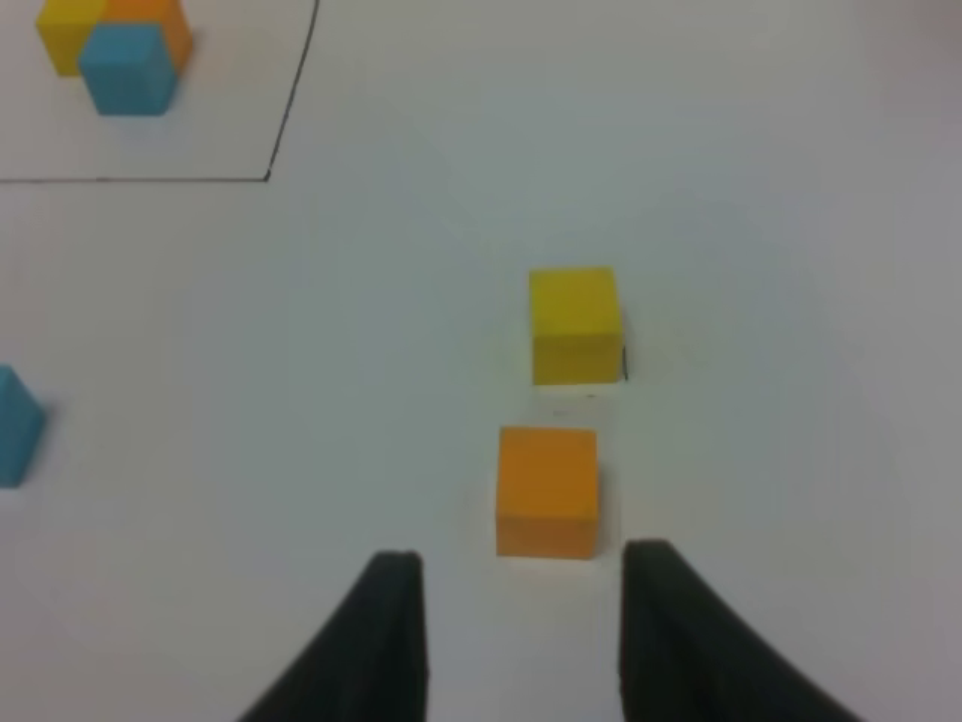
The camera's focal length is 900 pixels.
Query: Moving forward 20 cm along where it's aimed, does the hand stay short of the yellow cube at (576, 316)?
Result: yep
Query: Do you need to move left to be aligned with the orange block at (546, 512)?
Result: nope
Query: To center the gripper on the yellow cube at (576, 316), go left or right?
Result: right
